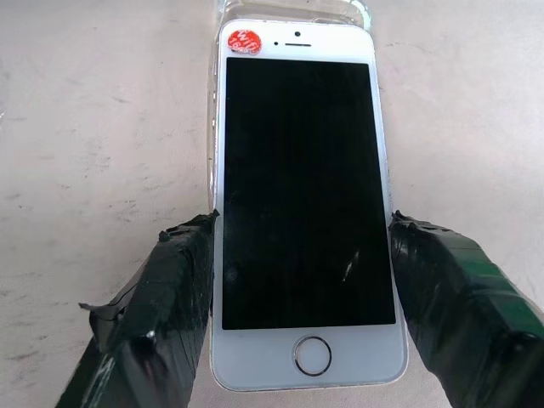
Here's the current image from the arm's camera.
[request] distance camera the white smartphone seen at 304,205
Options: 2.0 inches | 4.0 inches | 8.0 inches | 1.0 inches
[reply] 4.0 inches
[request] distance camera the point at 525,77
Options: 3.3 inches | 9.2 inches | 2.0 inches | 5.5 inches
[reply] 5.5 inches
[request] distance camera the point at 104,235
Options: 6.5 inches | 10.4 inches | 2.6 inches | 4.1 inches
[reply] 4.1 inches
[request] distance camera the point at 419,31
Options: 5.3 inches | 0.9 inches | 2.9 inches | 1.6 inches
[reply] 5.3 inches
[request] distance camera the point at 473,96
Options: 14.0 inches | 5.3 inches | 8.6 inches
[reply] 5.3 inches
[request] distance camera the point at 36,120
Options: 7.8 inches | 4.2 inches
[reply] 4.2 inches
